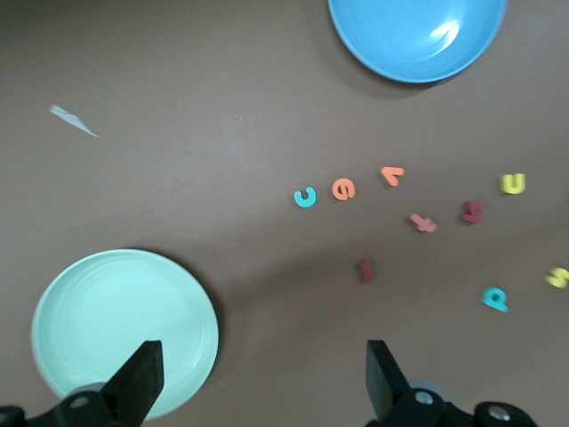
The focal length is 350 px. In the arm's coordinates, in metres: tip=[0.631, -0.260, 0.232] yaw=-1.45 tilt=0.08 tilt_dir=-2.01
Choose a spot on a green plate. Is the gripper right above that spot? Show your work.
Green plate: pixel (119, 298)
Where the gripper would land: (264, 243)
Offset right in the picture ≈ -0.165 m
Offset up in the picture ≈ -0.056 m
Picture right, in the arm's axes = (cos(yaw), sin(yaw)) = (cos(-1.45), sin(-1.45)) = (0.121, -0.993)
Picture up, in the arm's axes = (-sin(yaw), cos(yaw)) = (0.993, 0.121)
Move = offset right × picture right + offset up × picture up = -0.165 × (0.121, -0.993) + (-0.056) × (0.993, 0.121) = (-0.076, 0.157) m
Goal = tip + move = (0.631, -0.260) + (-0.076, 0.157) = (0.555, -0.103) m
Length of the move = √((-0.076)² + 0.157²) = 0.174 m
Lined up (within 0.02 m)? 0.174 ≥ 0.02, so no
